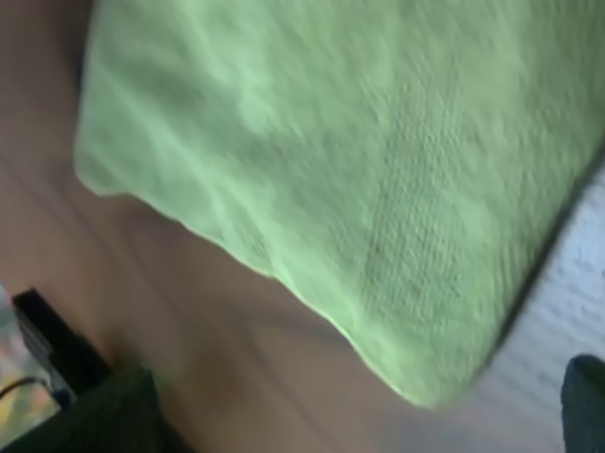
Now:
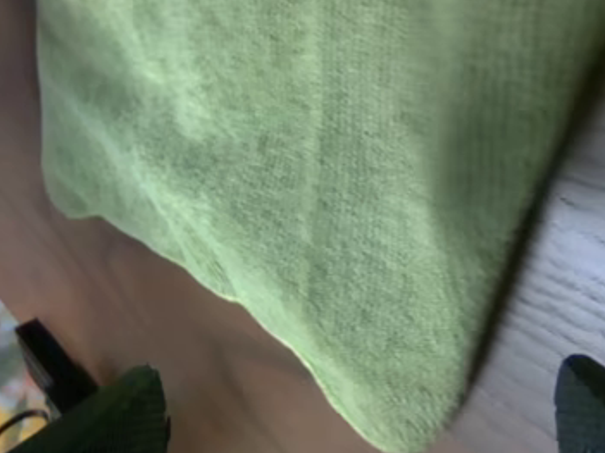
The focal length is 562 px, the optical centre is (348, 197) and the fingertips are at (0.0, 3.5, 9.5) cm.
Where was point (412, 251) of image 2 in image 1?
[463, 237]
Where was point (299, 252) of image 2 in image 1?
[358, 235]
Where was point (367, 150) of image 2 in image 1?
[429, 153]
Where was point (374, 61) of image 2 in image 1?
[443, 81]
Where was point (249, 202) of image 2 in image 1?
[311, 190]
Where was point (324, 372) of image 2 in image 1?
[364, 338]
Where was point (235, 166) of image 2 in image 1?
[299, 158]
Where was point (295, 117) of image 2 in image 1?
[362, 120]
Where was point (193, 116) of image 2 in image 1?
[257, 111]
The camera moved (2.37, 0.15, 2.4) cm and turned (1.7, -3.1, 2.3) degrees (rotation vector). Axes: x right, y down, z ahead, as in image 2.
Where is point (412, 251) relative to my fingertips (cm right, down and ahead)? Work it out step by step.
Same point in image 1: (463, 237)
Lens distortion: small
With the camera's turn undone = (463, 237) rotated by (-1.7, 3.1, -2.3) degrees = (497, 249)
Shift in x = 497 − 412 = 85 px
Pixels from centre = 497 − 348 = 149 px
Depth = (focal length × move right − pixels from centre × move ahead) / shift = (562 × 2.37 − 149 × 2.4) / 85 = (1331.94 − 357.6) / 85 = 974.34 / 85 = 11.5 cm
Right of the camera = (x − centre x) × depth / focal length = (412 − 348) × 11.5 / 562 = 1.3 cm
Down from the camera = (y − centre y) × depth / focal length = (251 − 197) × 11.5 / 562 = 1.1 cm
Offset = (right, down, depth) − fingertips = (1.3, 1.1, 11.5) − (0.0, 3.5, 9.5) = (1.3, -2.4, 2.0) cm
Between the fingers? no
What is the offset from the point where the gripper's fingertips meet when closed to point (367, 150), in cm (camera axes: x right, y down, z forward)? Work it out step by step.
Same point in image 1: (429, 153)
Lens distortion: small
With the camera's turn undone = (429, 153) rotated by (-1.7, 3.1, -2.3) degrees = (459, 166)
Shift in x = 459 − 367 = 92 px
Pixels from centre = 459 − 348 = 111 px
Depth = (focal length × move right − pixels from centre × move ahead) / shift = (562 × 2.37 − 111 × 2.4) / 92 = (1331.94 − 266.4) / 92 = 1065.54 / 92 = 11.6 cm
Right of the camera = (x − centre x) × depth / focal length = (367 − 348) × 11.6 / 562 = 0.4 cm
Down from the camera = (y − centre y) × depth / focal length = (150 − 197) × 11.6 / 562 = -1.0 cm
Offset = (right, down, depth) − fingertips = (0.4, -1.0, 11.6) − (0.0, 3.5, 9.5) = (0.4, -4.5, 2.1) cm
Between the fingers? no
